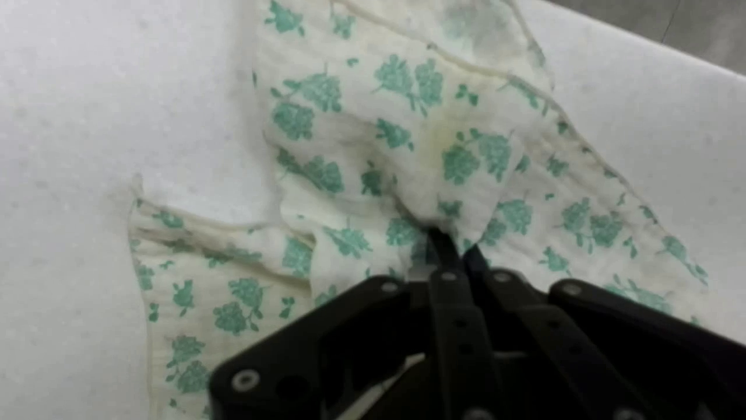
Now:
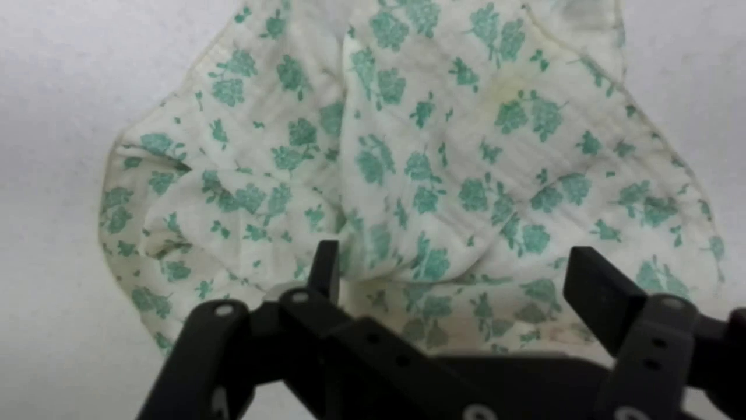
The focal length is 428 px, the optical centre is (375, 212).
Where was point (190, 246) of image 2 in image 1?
out of view
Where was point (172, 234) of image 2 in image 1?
out of view
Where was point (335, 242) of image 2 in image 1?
moved
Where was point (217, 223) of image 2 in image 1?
out of view
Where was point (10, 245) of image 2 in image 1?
out of view
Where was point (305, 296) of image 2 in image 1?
on the gripper
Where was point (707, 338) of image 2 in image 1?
on the gripper
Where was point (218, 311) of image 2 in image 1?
on the gripper
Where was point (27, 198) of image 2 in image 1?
out of view
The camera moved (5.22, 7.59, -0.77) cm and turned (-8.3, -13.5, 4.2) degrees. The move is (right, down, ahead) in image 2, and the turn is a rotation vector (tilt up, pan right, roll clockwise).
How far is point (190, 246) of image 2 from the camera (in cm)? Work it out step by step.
Same point in image 1: out of view, so can't triangulate
Estimated depth ≈ 20.4 cm
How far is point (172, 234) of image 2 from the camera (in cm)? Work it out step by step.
Same point in image 1: out of view, so can't triangulate
Estimated depth ≈ 19.4 cm
